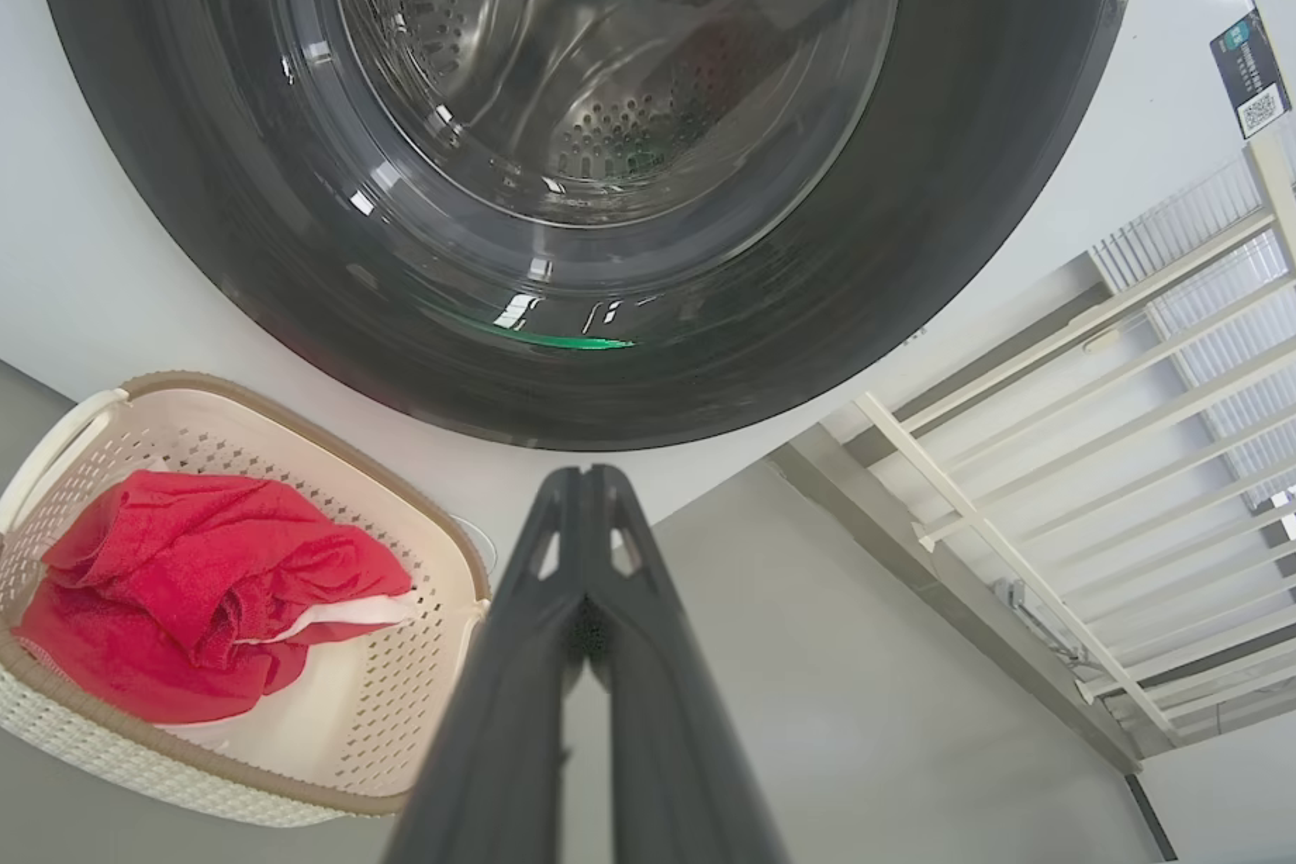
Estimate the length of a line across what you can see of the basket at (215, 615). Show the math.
Actual size ≈ 25.1 cm
Edge pixels: (141, 793), (299, 418)
Apparent size = √((299 - 141)² + (793 - 418)²) = 407 px
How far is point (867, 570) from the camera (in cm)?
169.2
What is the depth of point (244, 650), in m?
0.453
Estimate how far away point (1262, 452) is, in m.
1.528
